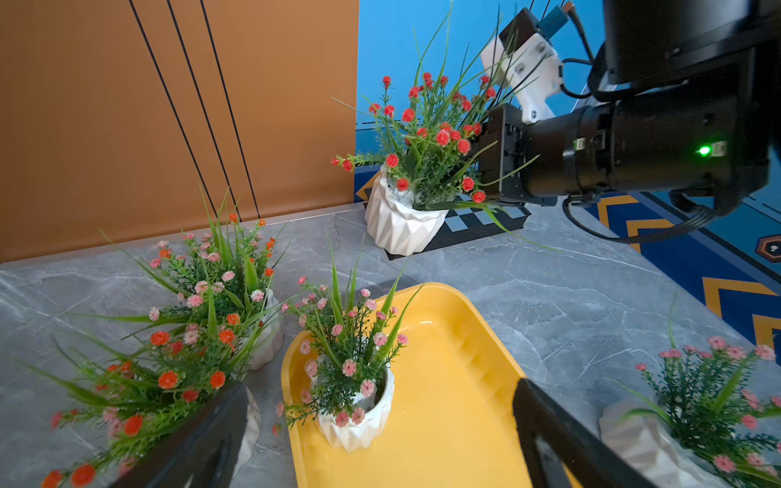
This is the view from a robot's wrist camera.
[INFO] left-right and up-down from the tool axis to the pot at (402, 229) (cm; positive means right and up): (2, -3)
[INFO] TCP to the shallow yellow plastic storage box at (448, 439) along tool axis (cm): 12
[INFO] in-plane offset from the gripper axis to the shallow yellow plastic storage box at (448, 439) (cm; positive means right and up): (8, -25)
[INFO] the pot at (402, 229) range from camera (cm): 29
